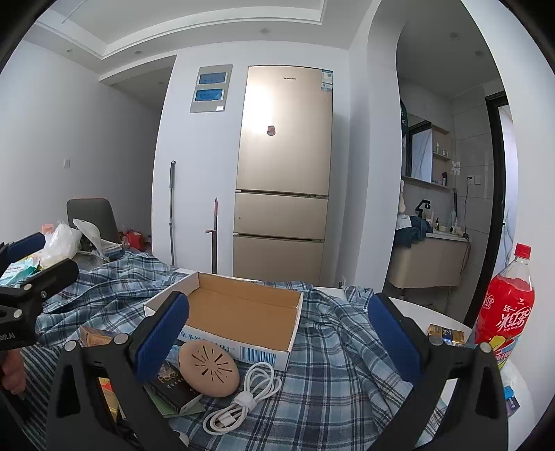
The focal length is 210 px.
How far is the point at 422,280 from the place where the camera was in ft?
4.21

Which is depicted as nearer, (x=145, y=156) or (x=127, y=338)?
(x=127, y=338)

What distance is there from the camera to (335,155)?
63.00 inches

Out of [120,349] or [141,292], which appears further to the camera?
[141,292]

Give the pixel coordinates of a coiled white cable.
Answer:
[243,399]

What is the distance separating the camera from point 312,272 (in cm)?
123.1

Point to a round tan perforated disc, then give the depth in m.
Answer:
(209, 368), 0.197 m

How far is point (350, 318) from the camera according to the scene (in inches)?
12.65

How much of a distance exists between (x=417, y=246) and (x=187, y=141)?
6.478 feet

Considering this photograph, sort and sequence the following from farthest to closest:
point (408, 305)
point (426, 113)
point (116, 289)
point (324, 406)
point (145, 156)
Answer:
1. point (145, 156)
2. point (426, 113)
3. point (408, 305)
4. point (116, 289)
5. point (324, 406)

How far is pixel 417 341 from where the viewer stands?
60 mm

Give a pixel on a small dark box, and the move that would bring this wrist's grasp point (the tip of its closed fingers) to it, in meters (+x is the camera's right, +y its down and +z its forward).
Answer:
(173, 385), offset (-0.106, 0.121, 0.028)

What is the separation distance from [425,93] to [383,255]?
174.2 cm

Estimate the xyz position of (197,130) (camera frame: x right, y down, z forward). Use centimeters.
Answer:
(-67.3, -86.5, 159.1)

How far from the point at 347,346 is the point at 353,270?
1140 millimetres

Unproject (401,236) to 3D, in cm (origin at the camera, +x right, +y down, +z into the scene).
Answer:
(82.6, 3.1, 124.1)

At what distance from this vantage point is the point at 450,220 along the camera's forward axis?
4.879 feet

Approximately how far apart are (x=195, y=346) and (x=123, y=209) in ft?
11.07

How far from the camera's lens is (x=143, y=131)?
2776mm

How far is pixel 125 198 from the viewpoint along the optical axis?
2.68 metres

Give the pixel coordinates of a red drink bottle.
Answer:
(505, 312)
